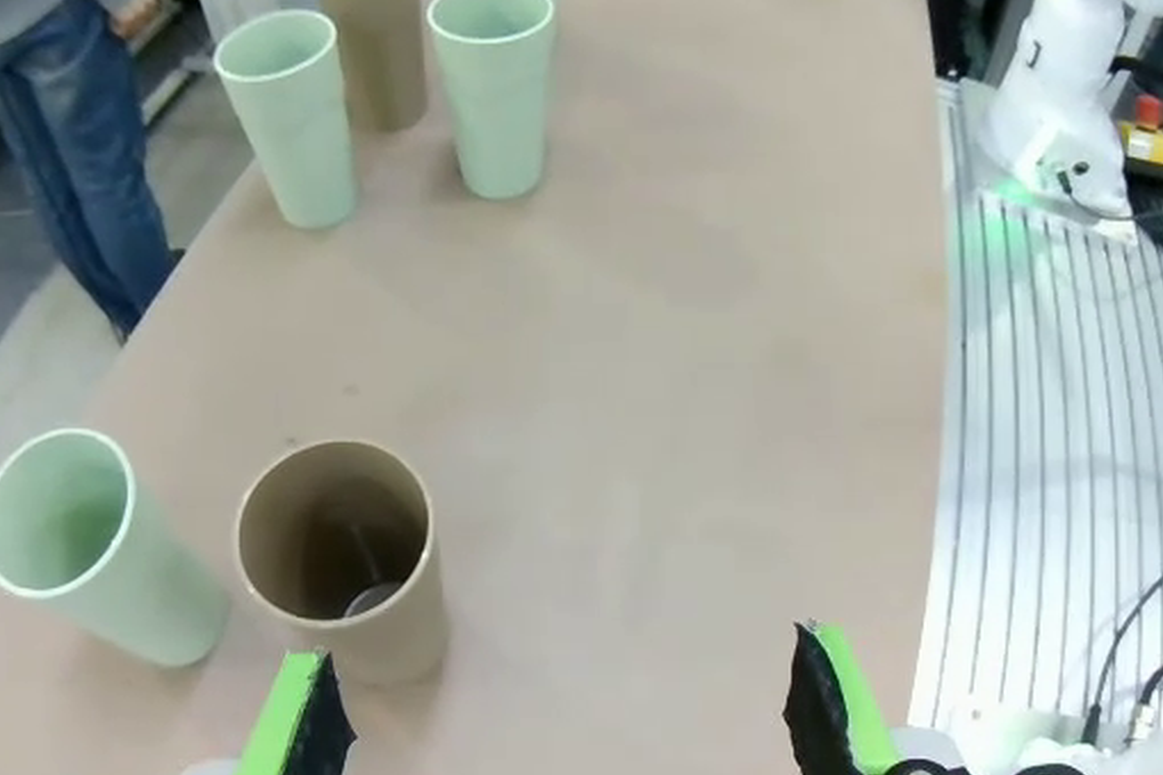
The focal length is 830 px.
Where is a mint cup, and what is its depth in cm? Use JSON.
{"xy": [502, 108], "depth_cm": 56.9}
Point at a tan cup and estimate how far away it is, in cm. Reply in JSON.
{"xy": [334, 525], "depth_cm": 41.0}
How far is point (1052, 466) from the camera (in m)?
0.645
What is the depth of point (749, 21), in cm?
78.5
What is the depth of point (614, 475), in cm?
52.3
